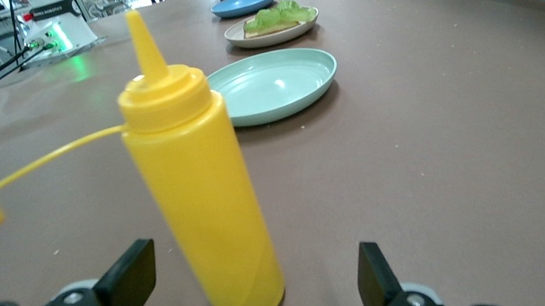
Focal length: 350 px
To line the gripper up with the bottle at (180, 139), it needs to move 3.1 cm left.
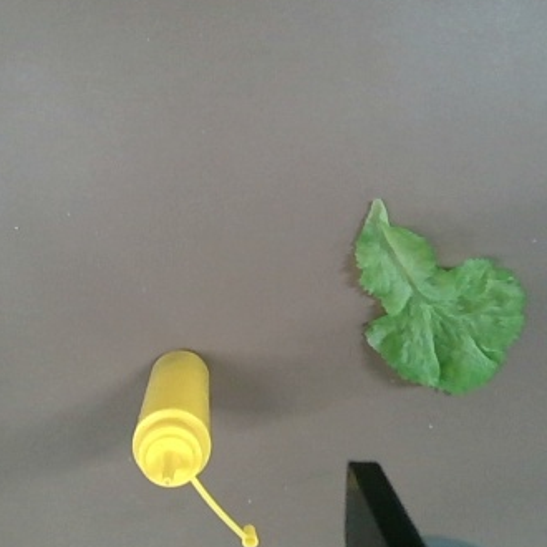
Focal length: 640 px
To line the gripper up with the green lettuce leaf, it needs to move 20.6 cm right.
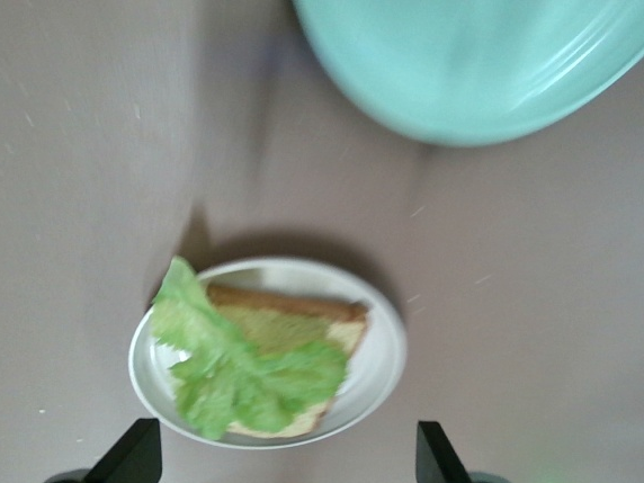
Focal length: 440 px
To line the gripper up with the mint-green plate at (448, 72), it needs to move 7.8 cm right.
